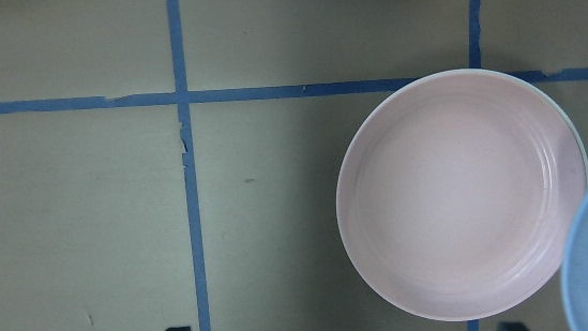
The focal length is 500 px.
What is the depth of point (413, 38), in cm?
41.0
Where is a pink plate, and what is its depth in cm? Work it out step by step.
Location: (463, 181)
Edges: (415, 314), (501, 73)
Size in pixels = sqrt((501 - 415)^2 + (314 - 73)^2) = 256 px
Real size ≈ 20.8 cm
Distance from the camera = focal length * real size / size in pixels = 500 * 20.8 / 256 = 40.6 cm
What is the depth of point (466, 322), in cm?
45.4
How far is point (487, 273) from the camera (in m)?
0.43
